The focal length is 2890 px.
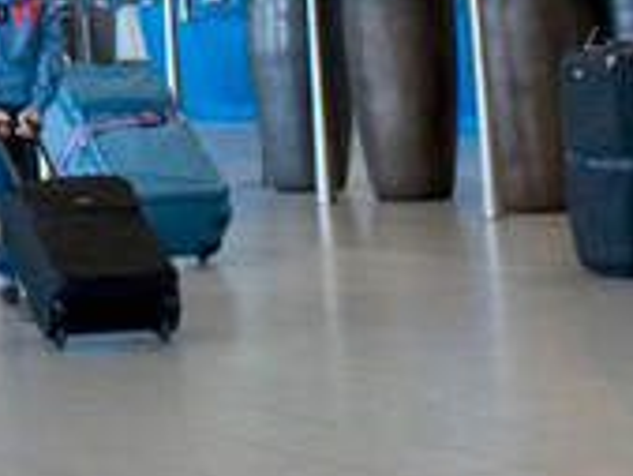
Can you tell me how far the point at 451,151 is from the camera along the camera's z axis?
411 inches

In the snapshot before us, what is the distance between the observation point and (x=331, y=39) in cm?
1055

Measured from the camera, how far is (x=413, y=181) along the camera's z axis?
408 inches

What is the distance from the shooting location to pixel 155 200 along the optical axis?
7.73 metres

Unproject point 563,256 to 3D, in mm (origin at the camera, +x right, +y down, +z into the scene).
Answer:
(638, 47, 8111)

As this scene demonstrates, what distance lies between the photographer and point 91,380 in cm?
553

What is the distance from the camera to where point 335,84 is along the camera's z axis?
10.6 m

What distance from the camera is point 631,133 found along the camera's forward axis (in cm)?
747

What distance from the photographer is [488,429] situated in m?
4.83

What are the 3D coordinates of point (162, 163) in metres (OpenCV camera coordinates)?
(-0.41, -0.20, 7.78)

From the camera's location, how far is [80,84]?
7815mm

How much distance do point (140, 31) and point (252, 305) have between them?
9575 mm

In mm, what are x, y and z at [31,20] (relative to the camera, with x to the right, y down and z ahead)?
(-750, -577, 7737)

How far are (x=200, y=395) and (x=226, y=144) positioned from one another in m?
8.67
